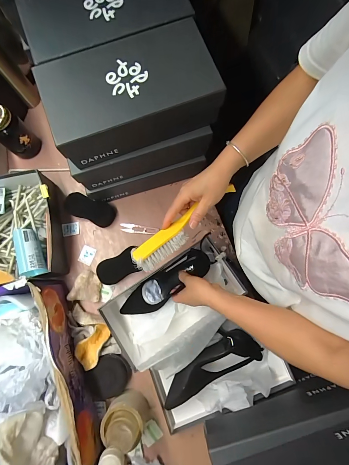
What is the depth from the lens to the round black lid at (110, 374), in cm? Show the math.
Edges: (84, 374), (131, 374)
True span across the line of sight ~ 11.0 cm
Span in the image = 131 - 84 = 47 px
Focal length ~ 250 px
Depth = focal length * true span / span in the image = 250 * 11.0 / 47 = 58.5 cm
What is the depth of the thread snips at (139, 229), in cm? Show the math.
Edges: (120, 227), (159, 230)
True span across the line of sight ~ 10.4 cm
Span in the image = sqrt((159 - 120)**2 + (230 - 227)**2) = 39 px
Depth = focal length * true span / span in the image = 250 * 10.4 / 39 = 66.7 cm
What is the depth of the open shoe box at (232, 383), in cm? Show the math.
Edges: (161, 405), (287, 364)
True span across the line of sight ~ 30.1 cm
Span in the image = sqrt((287 - 161)**2 + (405 - 364)**2) = 133 px
Depth = focal length * true span / span in the image = 250 * 30.1 / 133 = 56.6 cm
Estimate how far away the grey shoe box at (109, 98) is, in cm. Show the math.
Edges: (48, 121), (215, 66)
True span across the line of sight ~ 32.4 cm
Span in the image = sqrt((215 - 48)**2 + (121 - 66)**2) = 176 px
Depth = focal length * true span / span in the image = 250 * 32.4 / 176 = 46.0 cm
